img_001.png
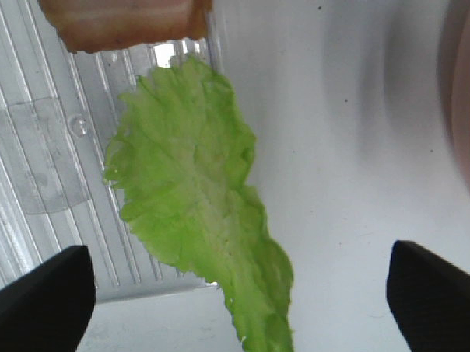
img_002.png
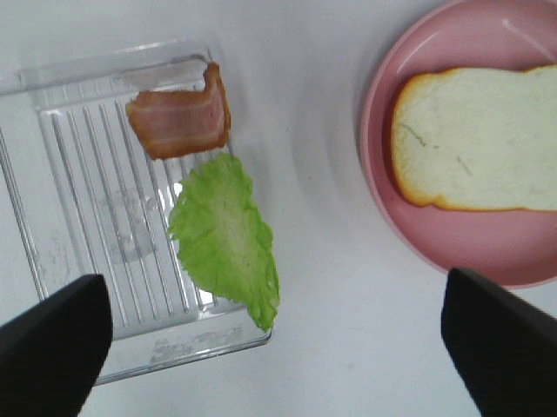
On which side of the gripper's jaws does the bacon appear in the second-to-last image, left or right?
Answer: Left
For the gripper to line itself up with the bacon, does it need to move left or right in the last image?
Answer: Left
